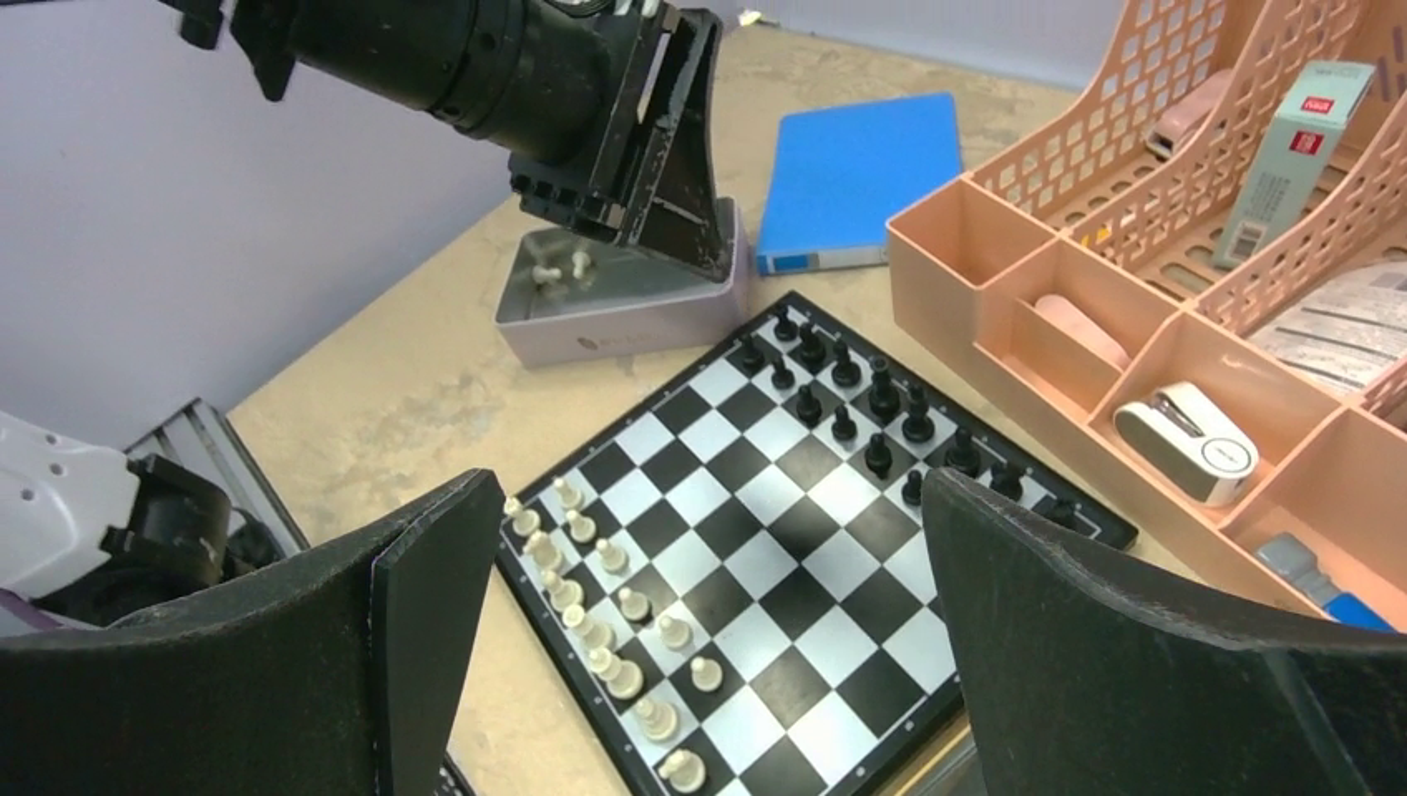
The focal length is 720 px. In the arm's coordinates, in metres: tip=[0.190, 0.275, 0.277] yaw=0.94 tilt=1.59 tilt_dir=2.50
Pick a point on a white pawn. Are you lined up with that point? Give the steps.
White pawn: at (676, 766)
Spot straight below the gripper: (850, 775)
Error right in the picture ≈ -0.082 m
Error up in the picture ≈ 0.006 m
Picture right, in the arm's axes = (cos(yaw), sin(yaw)) = (cos(0.94), sin(0.94)) = (0.590, 0.808)
Picture up, in the arm's axes = (-sin(yaw), cos(yaw)) = (-0.808, 0.590)
Move = error right · picture right + error up · picture up = -0.082 · (0.590, 0.808) + 0.006 · (-0.808, 0.590) = (-0.053, -0.063) m
Goal = tip + move = (0.190, 0.275) + (-0.053, -0.063) = (0.137, 0.212) m
Length of the move = √((-0.053)² + (-0.063)²) = 0.082 m
Lined up (within 0.02 m)? 0.082 ≥ 0.02, so no
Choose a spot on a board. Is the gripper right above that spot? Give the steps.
Board: at (769, 534)
Spot straight below the gripper: (850, 775)
Error right in the picture ≈ -0.032 m
Error up in the picture ≈ 0.130 m
Picture right, in the arm's axes = (cos(yaw), sin(yaw)) = (cos(0.94), sin(0.94)) = (0.590, 0.808)
Picture up, in the arm's axes = (-sin(yaw), cos(yaw)) = (-0.808, 0.590)
Move = error right · picture right + error up · picture up = -0.032 · (0.590, 0.808) + 0.130 · (-0.808, 0.590) = (-0.124, 0.051) m
Goal = tip + move = (0.190, 0.275) + (-0.124, 0.051) = (0.066, 0.326) m
Length of the move = √((-0.124)² + 0.051²) = 0.134 m
Lined up (within 0.02 m)? 0.134 ≥ 0.02, so no
